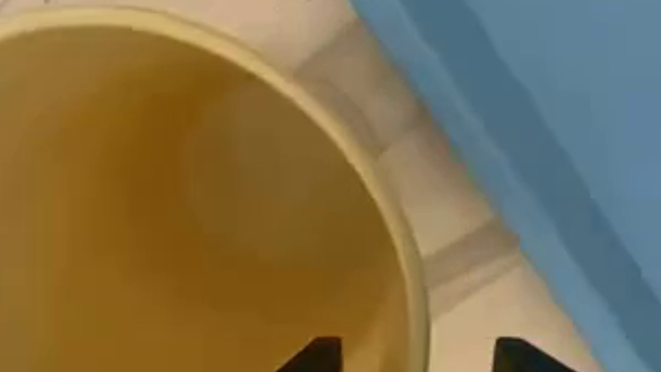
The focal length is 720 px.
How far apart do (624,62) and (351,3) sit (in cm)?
7.2

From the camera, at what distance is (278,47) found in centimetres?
19.5

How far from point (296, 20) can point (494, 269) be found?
0.289ft

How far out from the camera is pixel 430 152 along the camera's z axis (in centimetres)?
19.8

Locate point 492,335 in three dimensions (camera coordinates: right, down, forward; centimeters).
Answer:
(4.8, 4.4, 20.5)

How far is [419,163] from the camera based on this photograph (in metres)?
0.198

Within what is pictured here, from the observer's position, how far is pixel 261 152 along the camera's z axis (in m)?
0.188

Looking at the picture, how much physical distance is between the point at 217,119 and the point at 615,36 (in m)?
0.104

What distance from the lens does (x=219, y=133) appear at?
187 millimetres

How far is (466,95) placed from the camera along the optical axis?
0.592 ft

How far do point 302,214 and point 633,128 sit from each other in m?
0.090

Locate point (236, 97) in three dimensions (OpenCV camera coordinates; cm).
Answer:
(-2.4, -2.2, 18.5)

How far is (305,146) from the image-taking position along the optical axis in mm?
188

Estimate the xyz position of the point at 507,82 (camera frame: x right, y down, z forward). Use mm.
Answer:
(46, -27, 188)

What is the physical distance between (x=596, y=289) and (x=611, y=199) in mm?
25

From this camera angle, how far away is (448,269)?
0.669ft

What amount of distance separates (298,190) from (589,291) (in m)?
0.081

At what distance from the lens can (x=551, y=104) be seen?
189mm
